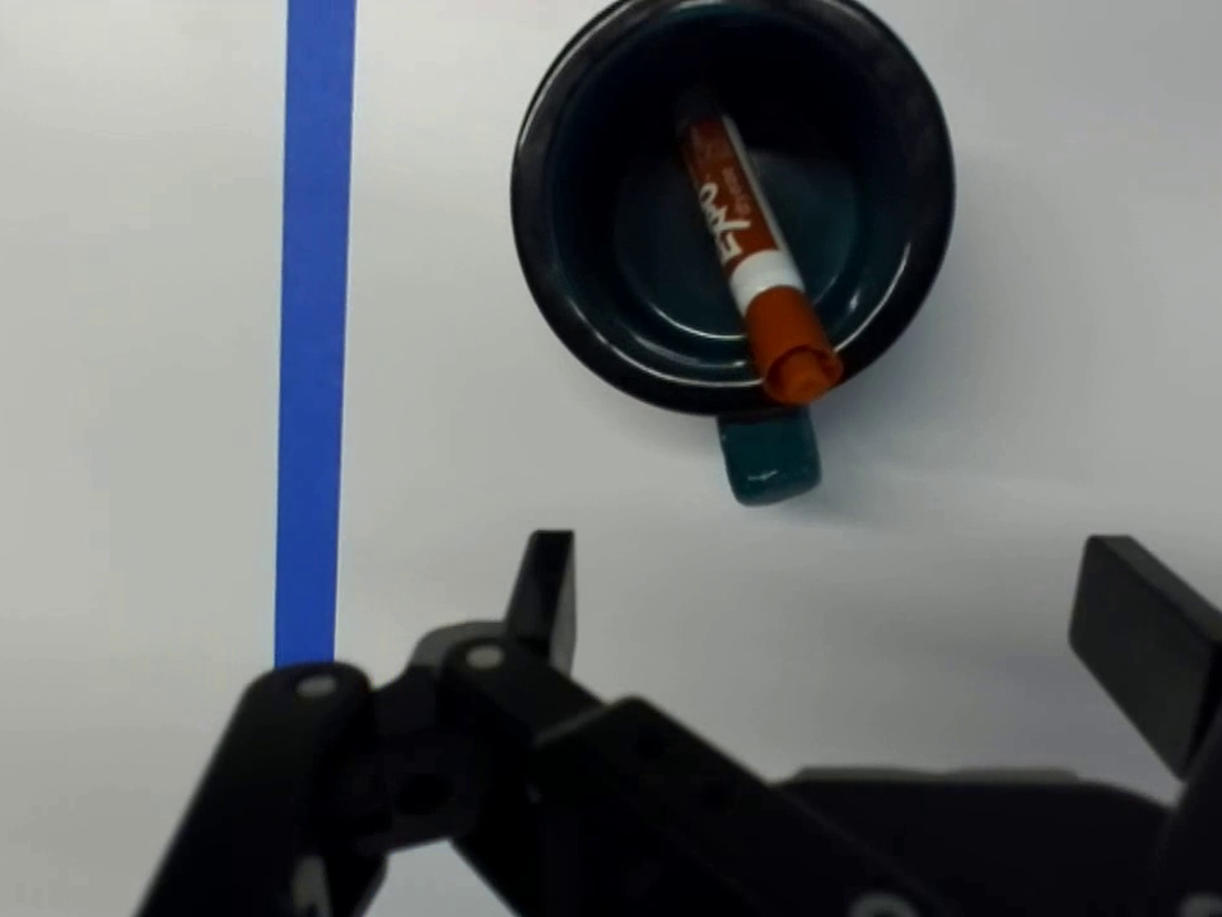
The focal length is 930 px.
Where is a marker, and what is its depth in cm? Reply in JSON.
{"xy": [794, 358], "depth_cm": 20.9}
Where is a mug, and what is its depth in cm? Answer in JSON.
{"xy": [817, 80], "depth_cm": 23.9}
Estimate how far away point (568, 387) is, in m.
0.321
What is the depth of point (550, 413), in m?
0.323
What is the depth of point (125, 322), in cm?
33.3
